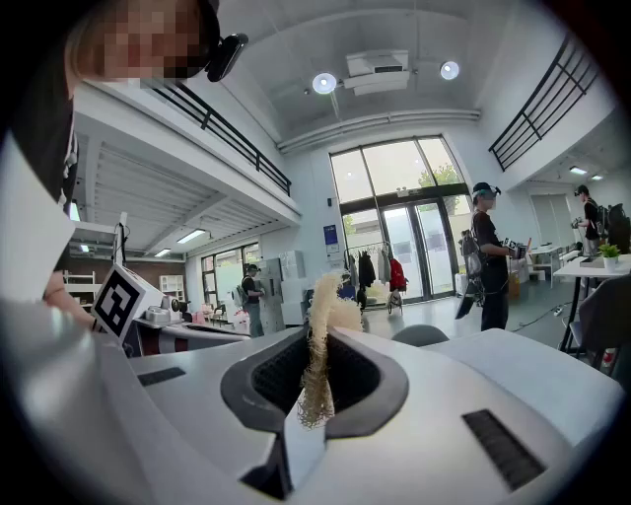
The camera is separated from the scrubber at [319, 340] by 0.3 ft.
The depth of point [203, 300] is 14.4 ft.
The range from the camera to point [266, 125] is 10.0 ft.
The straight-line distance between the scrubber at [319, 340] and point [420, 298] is 13.0 ft.
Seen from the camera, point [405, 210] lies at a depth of 11.1 ft.
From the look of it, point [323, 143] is 12.3 ft from the camera.
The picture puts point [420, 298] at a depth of 10.0 ft.
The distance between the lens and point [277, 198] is 9.3 ft.
